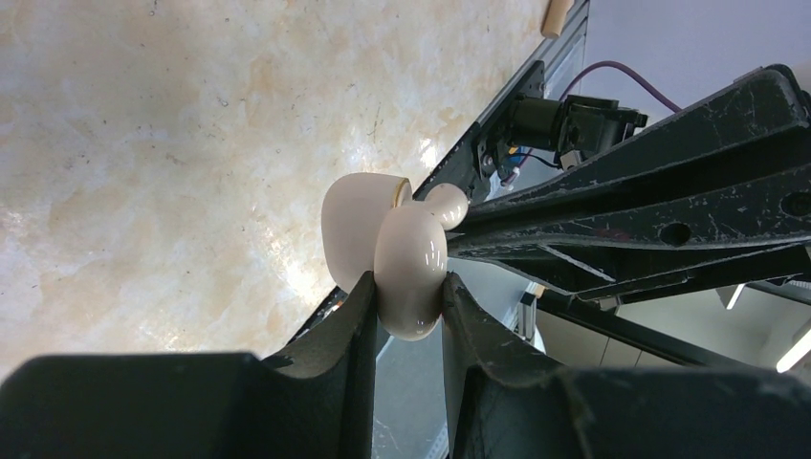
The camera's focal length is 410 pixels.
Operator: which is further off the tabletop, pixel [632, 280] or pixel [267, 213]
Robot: pixel [632, 280]
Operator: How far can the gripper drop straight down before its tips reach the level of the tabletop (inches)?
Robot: 5.6
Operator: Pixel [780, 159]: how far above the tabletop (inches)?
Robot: 9.3
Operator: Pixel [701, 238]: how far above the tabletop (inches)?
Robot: 8.7
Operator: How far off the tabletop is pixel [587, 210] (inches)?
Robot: 7.3
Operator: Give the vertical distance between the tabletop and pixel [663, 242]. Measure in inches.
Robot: 8.3
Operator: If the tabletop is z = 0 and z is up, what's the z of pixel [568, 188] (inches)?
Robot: 7.0
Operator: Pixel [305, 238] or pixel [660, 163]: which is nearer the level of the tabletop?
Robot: pixel [305, 238]
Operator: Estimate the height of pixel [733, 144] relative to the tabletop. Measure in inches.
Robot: 8.7
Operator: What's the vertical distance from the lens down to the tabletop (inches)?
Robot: 8.3
